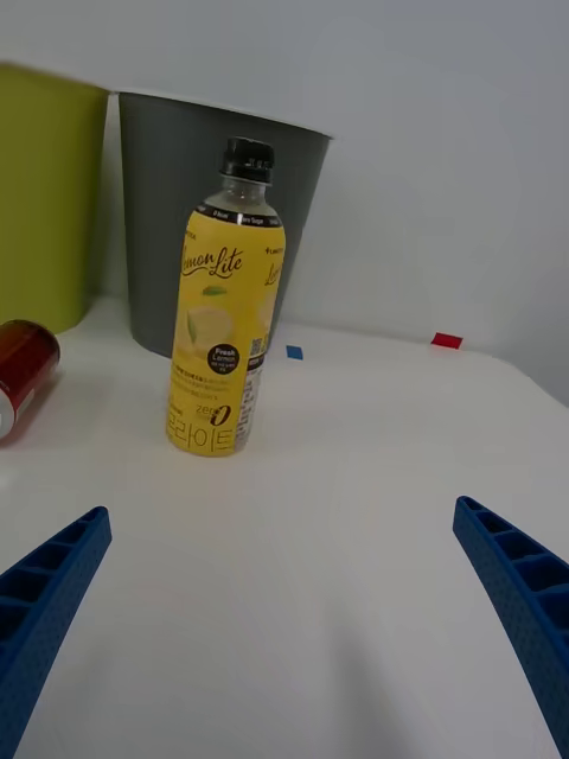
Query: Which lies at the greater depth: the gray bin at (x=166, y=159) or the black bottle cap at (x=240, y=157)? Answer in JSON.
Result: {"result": "gray bin"}
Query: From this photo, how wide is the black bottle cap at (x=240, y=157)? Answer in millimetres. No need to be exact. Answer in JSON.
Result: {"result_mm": 29}
